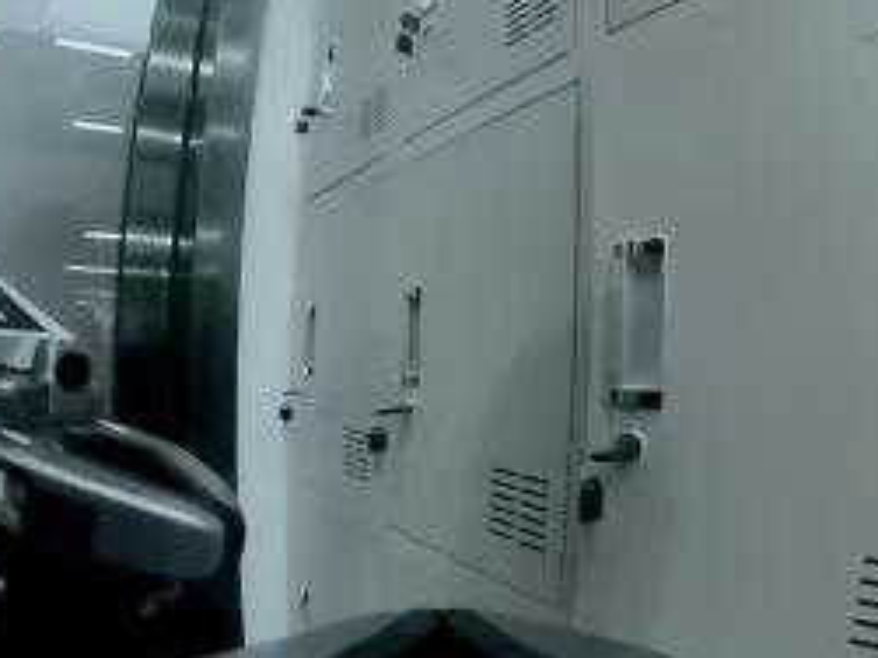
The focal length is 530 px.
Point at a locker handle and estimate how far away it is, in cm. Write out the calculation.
Position in the image: (638, 306)
Opposite edges: (633, 408), (640, 237)
Size in the image = √((640 − 633)² + (408 − 237)²) = 171 px
Physical size ≈ 11.7 cm
Distance from the camera = focal length × physical size ÷ size in the image = 530 × 11.7 ÷ 171 = 36.3 cm
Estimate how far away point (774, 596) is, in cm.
27.0
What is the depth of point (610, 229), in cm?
37.2
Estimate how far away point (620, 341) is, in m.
0.352
